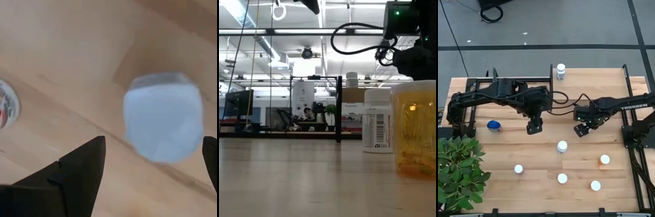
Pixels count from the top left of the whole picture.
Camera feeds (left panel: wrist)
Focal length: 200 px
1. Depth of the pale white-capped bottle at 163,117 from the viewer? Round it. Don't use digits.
ten centimetres
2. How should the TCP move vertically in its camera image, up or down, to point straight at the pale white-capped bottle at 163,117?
up
